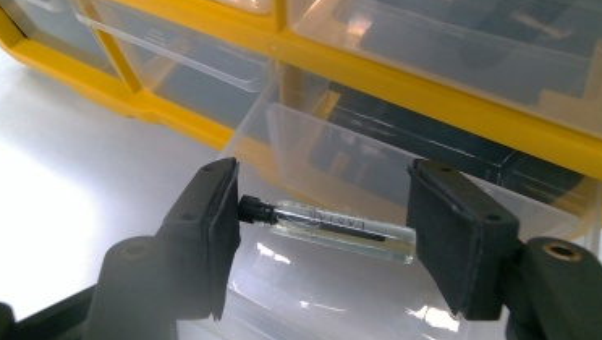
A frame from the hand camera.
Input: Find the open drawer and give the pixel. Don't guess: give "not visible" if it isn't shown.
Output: (339, 292)
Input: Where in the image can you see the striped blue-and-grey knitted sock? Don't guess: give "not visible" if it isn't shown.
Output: not visible
